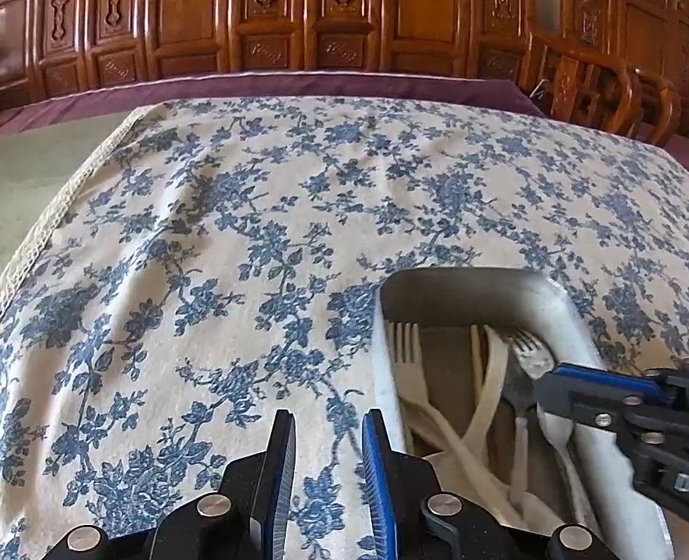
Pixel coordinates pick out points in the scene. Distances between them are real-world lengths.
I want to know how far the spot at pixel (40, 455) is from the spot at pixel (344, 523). approx. 18cm
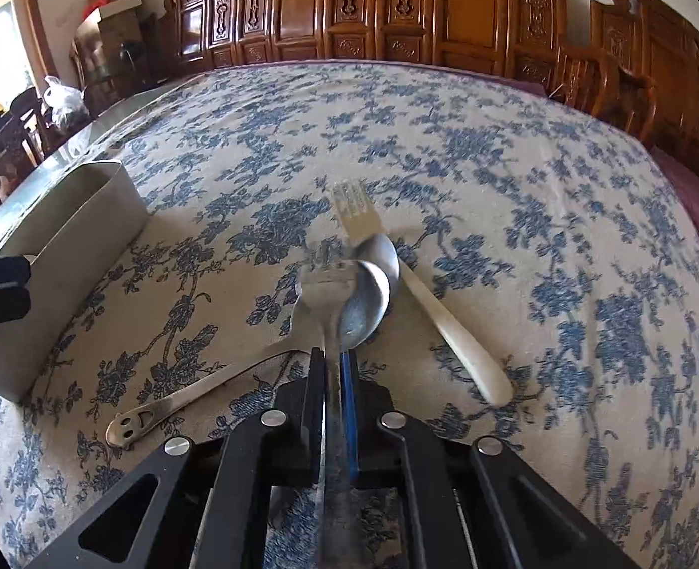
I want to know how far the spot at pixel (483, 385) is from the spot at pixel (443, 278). approx. 6cm
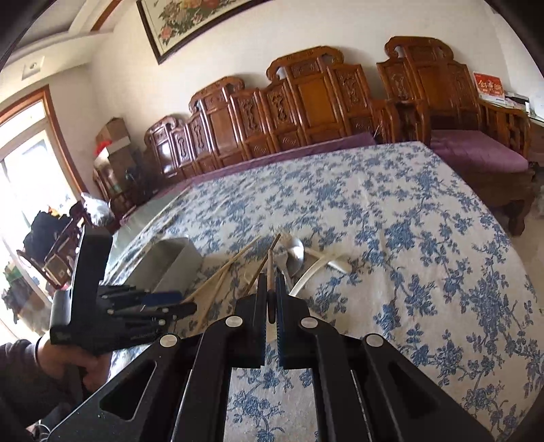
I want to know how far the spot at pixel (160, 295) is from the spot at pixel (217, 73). approx. 163cm
